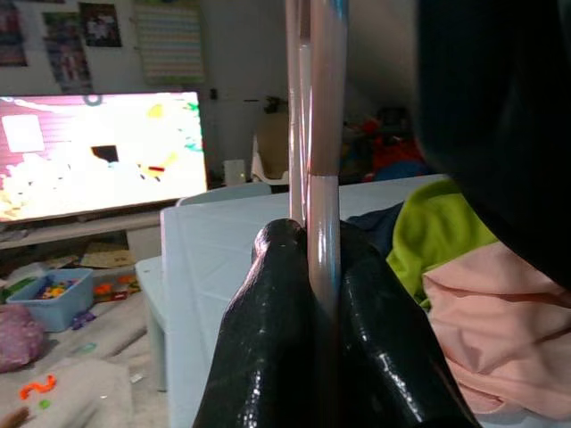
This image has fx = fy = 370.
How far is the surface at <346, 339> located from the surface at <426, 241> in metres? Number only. 0.308
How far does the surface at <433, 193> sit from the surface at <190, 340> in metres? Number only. 0.279
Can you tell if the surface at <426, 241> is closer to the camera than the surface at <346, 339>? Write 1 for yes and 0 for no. 0
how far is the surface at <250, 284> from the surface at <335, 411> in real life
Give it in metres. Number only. 0.027
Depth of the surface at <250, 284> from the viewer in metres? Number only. 0.069
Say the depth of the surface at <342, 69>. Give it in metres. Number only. 0.071
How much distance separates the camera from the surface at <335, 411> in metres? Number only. 0.064
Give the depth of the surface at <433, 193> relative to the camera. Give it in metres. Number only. 0.381
